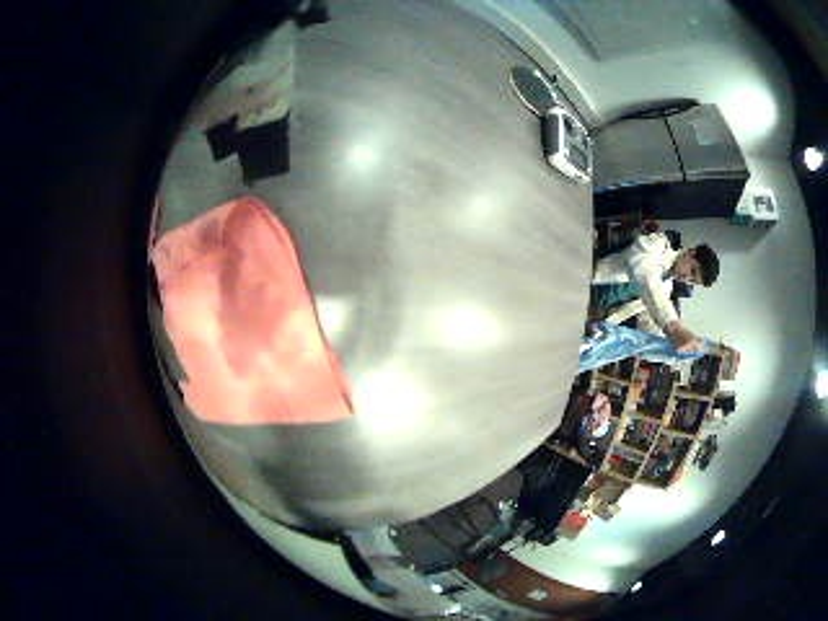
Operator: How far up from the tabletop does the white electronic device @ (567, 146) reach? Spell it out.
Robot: Six centimetres
